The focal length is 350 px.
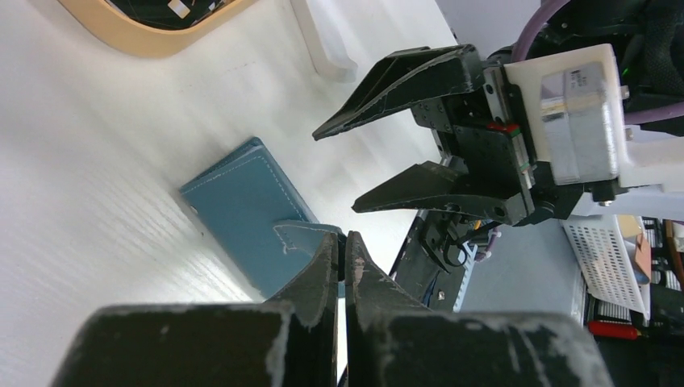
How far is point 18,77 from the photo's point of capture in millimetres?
183

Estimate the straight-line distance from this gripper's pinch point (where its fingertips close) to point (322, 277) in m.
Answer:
0.057

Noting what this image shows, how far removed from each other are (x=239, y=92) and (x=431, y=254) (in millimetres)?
271

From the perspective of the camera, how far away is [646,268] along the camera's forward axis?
837mm

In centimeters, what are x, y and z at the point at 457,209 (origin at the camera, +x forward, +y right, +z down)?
(24.1, 7.6, 1.0)

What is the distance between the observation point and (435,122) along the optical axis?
0.252m

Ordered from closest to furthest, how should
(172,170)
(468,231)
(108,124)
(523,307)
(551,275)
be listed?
(108,124)
(172,170)
(468,231)
(523,307)
(551,275)

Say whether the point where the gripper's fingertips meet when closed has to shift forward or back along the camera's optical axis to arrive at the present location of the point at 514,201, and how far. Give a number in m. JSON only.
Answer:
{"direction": "forward", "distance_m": 0.061}

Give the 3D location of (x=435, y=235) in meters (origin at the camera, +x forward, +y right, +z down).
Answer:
(0.410, 0.103, 0.048)

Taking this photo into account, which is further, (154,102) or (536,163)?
(154,102)

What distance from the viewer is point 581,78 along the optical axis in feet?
0.512

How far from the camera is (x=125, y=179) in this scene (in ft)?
0.687

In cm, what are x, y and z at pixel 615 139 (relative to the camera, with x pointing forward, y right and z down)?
(15.4, 12.0, -2.4)

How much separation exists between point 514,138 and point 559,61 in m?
0.044

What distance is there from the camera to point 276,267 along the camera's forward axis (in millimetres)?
213

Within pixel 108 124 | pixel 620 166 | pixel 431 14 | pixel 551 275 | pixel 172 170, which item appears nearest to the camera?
pixel 620 166

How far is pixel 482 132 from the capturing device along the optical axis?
0.687 ft

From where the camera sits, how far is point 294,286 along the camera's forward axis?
0.088 meters

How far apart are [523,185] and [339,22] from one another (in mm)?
256

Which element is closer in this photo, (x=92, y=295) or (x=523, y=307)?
(x=92, y=295)

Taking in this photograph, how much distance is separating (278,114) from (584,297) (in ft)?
2.793

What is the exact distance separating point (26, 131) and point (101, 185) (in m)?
0.043

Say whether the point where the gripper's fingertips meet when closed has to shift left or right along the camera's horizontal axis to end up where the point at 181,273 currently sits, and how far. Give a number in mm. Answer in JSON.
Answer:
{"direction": "left", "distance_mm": 106}

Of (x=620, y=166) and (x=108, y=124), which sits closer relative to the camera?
(x=620, y=166)

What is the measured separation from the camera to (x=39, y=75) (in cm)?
18.8

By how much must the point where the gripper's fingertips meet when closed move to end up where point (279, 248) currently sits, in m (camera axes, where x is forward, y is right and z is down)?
(0.055, -0.038, 0.013)

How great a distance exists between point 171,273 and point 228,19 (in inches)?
7.72
